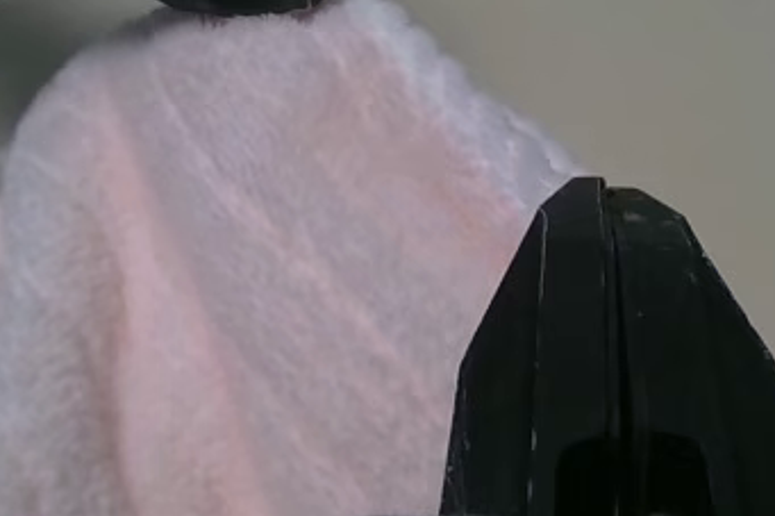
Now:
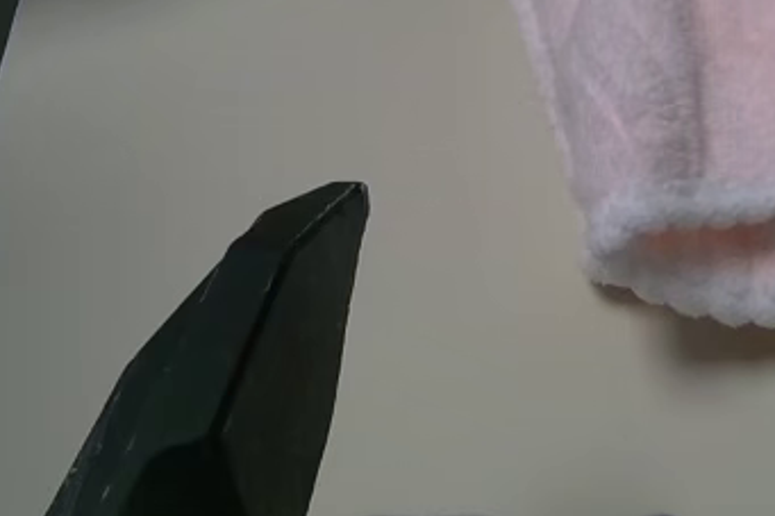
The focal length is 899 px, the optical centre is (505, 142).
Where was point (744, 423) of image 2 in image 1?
out of view
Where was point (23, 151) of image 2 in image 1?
out of view
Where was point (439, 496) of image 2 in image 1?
out of view
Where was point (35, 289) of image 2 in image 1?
out of view
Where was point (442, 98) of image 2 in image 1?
out of view
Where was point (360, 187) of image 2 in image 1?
on the gripper
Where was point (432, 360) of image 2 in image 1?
out of view
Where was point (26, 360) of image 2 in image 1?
out of view
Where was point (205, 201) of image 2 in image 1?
out of view
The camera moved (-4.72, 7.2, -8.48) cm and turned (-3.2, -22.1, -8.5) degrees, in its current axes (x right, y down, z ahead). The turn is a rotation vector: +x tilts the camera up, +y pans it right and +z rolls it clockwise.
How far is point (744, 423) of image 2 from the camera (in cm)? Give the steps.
In image 1: out of view, so can't triangulate
Depth by eye ≈ 17.9 cm
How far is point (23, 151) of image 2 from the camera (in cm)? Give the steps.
In image 1: out of view, so can't triangulate
Depth by eye ≈ 26.5 cm
